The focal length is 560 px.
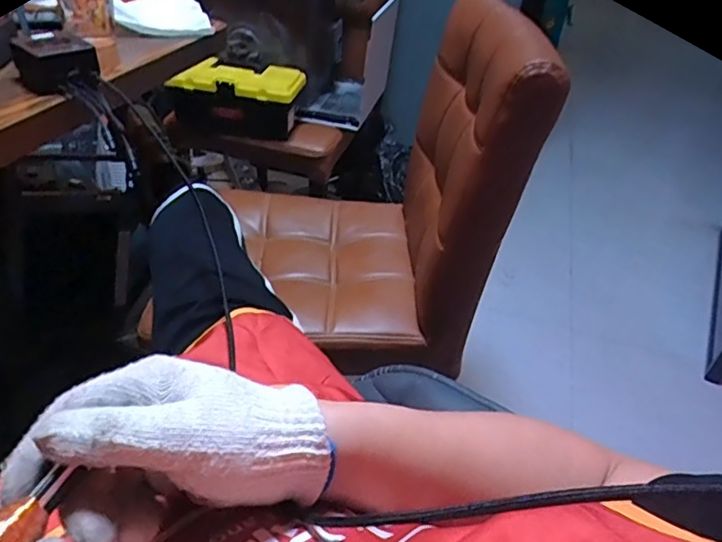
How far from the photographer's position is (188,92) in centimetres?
121.7

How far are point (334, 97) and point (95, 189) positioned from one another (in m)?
0.655

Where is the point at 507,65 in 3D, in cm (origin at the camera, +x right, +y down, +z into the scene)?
(17.8, -24.9, 68.1)

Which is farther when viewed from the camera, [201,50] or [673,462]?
[673,462]

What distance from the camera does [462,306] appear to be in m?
0.788

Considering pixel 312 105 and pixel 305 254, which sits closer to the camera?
pixel 305 254

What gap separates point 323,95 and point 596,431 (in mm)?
1059

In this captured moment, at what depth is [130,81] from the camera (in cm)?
90.8

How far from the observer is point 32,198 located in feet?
3.511

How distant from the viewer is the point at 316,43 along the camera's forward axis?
128.5 cm

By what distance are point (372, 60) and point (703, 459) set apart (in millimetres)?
1317

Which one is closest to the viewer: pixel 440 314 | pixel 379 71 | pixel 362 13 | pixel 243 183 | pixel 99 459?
pixel 99 459

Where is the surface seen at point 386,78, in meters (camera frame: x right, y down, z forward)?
(0.071, -0.537, 1.569)

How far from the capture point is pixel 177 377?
0.286 metres

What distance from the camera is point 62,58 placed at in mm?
646

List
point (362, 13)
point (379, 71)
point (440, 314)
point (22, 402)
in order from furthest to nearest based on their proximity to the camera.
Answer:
1. point (379, 71)
2. point (362, 13)
3. point (22, 402)
4. point (440, 314)

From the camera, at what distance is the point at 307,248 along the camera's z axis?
38.48 inches

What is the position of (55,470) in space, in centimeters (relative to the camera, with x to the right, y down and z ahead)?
(-13.9, 9.0, 25.6)

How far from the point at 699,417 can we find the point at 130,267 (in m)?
1.312

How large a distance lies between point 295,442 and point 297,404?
22mm

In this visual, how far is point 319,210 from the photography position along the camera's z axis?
1.063 meters

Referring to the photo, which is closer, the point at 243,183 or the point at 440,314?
the point at 440,314

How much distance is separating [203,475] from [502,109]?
0.490 metres
